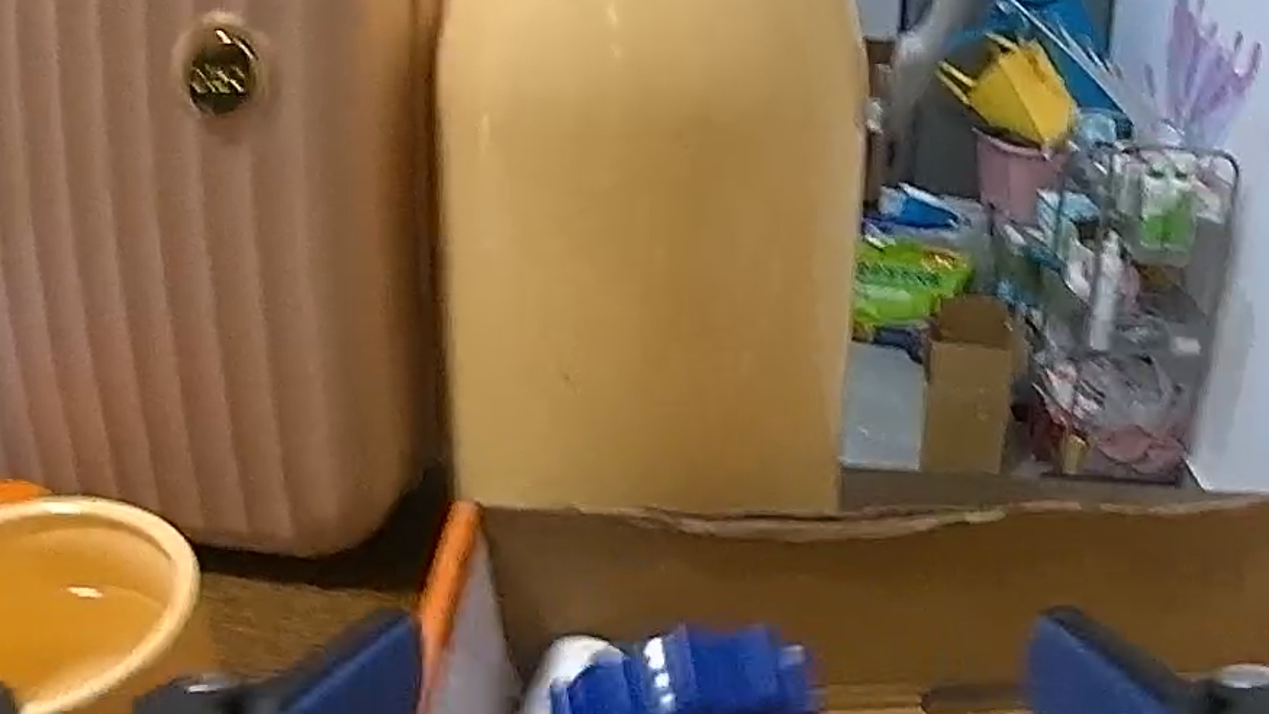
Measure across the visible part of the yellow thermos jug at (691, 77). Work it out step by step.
Actual span ≈ 14.7 cm
Edge pixels: (441, 42), (908, 108)
Apparent span = sqrt((908 - 441)^2 + (108 - 42)^2) = 472 px
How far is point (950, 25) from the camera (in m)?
0.324
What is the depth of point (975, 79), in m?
2.546
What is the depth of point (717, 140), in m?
0.301
